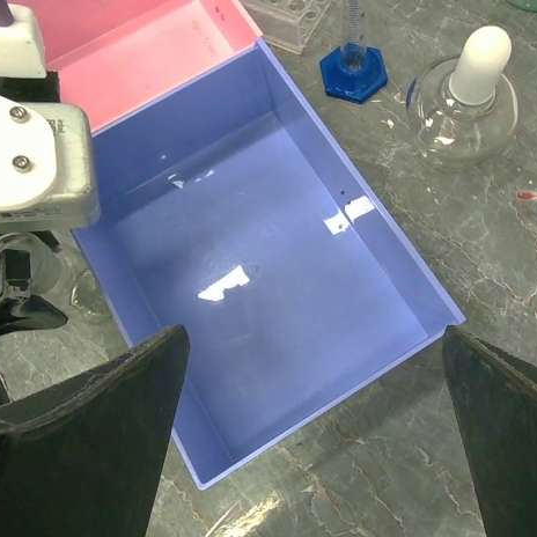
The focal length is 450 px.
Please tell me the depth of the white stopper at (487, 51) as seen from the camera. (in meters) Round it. about 0.25m
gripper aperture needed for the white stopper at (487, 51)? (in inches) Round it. about 1in
